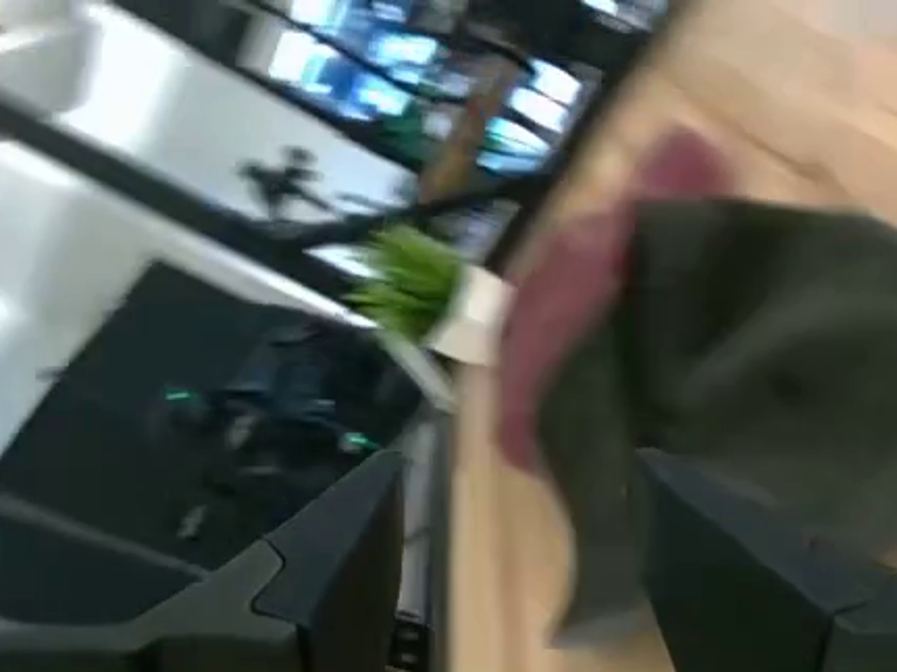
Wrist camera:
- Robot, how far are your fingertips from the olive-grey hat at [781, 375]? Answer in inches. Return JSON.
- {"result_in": 8.1}
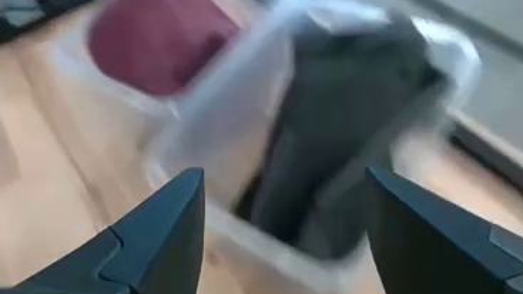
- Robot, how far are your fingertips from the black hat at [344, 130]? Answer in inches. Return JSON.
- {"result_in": 9.0}
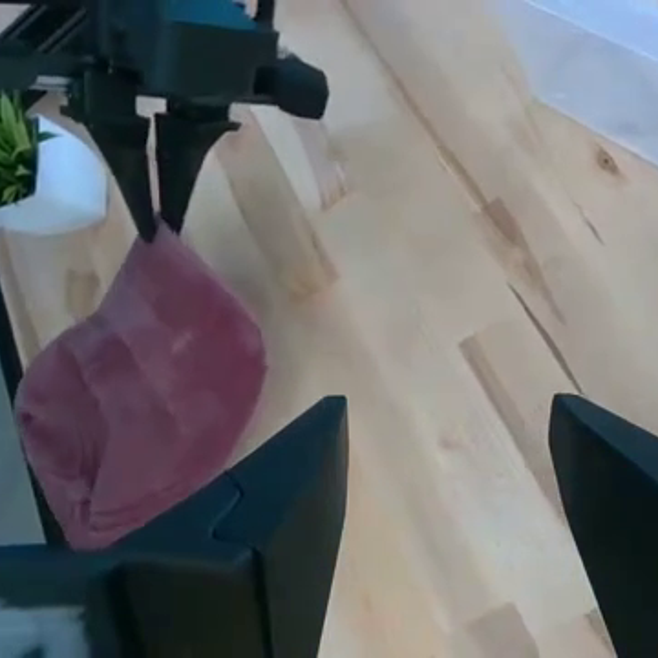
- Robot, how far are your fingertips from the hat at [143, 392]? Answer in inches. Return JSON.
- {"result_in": 12.6}
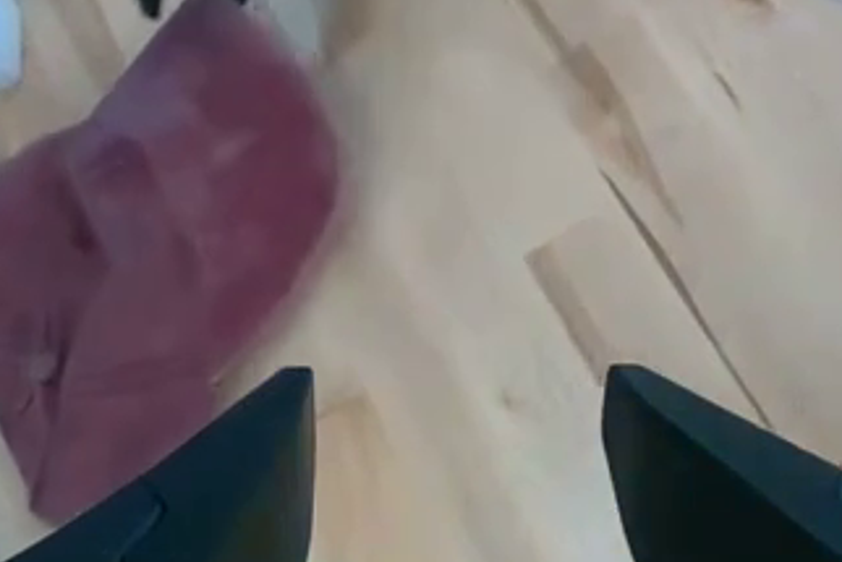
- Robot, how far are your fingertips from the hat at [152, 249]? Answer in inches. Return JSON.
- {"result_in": 11.9}
